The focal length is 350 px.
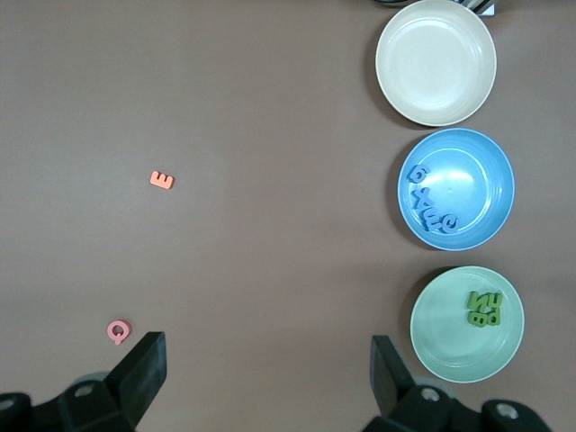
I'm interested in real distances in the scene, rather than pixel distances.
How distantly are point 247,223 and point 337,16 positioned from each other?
0.363 metres

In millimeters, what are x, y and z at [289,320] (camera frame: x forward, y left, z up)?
(576, 2, -167)

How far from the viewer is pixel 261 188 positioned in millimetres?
562

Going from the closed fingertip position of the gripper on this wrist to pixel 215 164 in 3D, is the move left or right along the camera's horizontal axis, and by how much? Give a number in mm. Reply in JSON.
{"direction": "left", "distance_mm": 109}

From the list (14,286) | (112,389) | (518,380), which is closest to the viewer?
(112,389)

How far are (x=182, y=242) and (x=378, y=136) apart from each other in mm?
362

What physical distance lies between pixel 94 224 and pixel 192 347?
0.823 ft

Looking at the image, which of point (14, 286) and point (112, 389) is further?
point (14, 286)

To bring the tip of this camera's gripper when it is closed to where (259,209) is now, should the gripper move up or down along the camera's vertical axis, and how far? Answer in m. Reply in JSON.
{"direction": "up", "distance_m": 0.079}

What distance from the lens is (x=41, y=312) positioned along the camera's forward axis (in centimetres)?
54.7

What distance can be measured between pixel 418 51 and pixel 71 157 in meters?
0.577

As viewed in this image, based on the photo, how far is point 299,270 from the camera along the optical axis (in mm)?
573

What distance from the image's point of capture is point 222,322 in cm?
56.9

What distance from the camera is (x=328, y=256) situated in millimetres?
576

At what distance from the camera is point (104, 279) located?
55.2 cm

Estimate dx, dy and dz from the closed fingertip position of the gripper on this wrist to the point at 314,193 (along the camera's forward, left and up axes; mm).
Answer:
(404, -49, 104)

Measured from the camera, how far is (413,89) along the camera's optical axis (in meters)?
0.568

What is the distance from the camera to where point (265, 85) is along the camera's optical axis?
1.817 feet

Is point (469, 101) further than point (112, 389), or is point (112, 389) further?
point (469, 101)

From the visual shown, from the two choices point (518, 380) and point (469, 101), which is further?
point (518, 380)

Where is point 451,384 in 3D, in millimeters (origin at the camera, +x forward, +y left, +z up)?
(603, -280, -288)

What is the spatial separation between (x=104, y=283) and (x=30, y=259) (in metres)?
0.119

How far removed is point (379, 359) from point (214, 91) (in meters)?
0.510

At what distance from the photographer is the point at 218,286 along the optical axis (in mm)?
565

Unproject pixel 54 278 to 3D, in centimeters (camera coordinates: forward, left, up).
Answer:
(54.6, 37.3, -9.3)

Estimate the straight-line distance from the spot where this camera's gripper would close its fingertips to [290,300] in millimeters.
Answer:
417

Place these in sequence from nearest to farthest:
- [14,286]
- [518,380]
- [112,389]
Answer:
1. [112,389]
2. [14,286]
3. [518,380]
